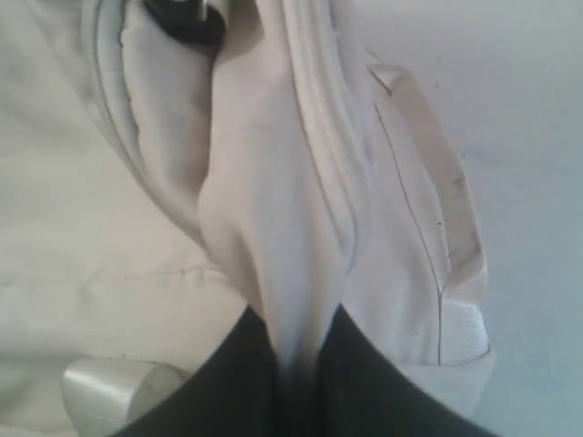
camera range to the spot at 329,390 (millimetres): 72
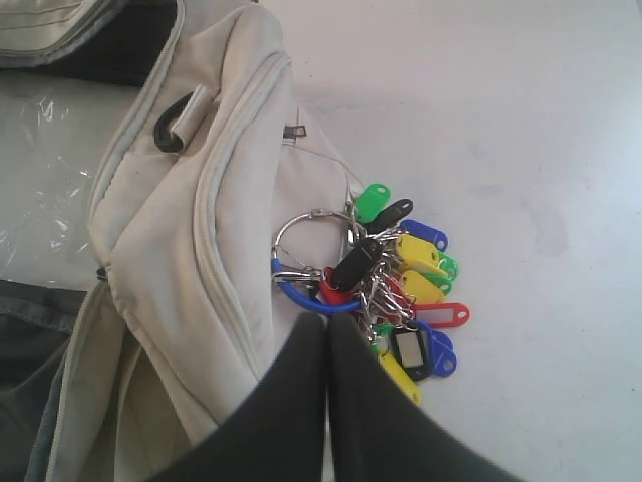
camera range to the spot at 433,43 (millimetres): 573
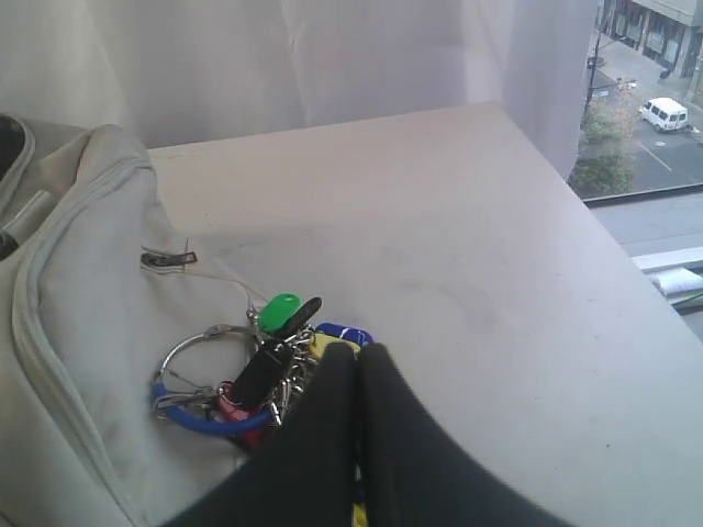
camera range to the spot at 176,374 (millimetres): 334
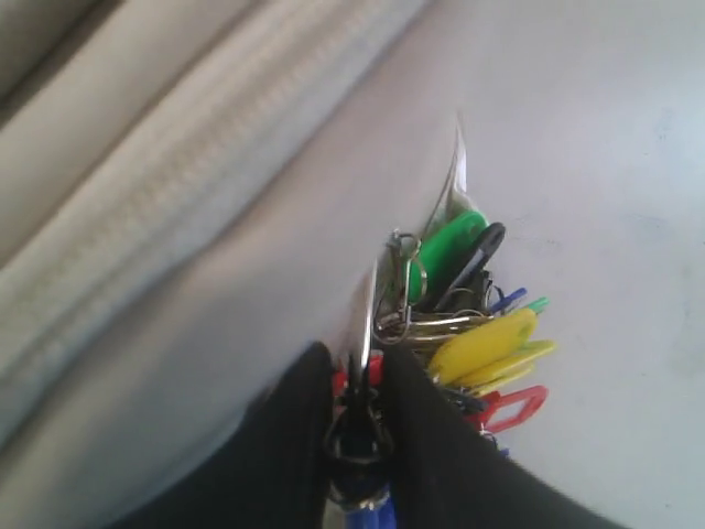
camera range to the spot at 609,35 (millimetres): 281
